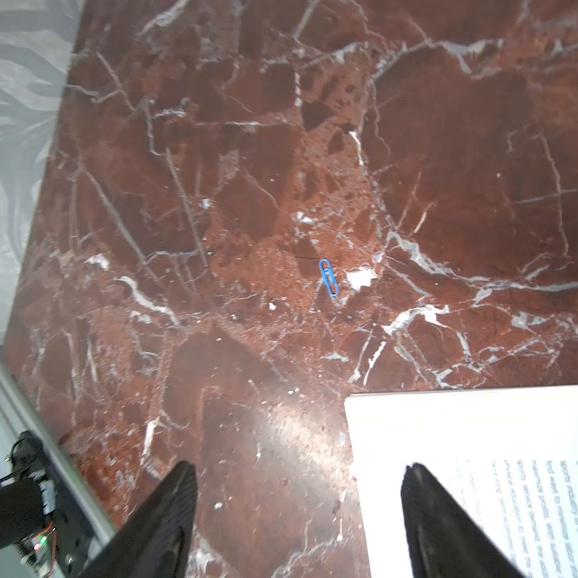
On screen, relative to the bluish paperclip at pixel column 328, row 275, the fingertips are lower.
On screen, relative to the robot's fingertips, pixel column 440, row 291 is higher.
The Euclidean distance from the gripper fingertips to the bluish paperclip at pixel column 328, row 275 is 16 centimeters.
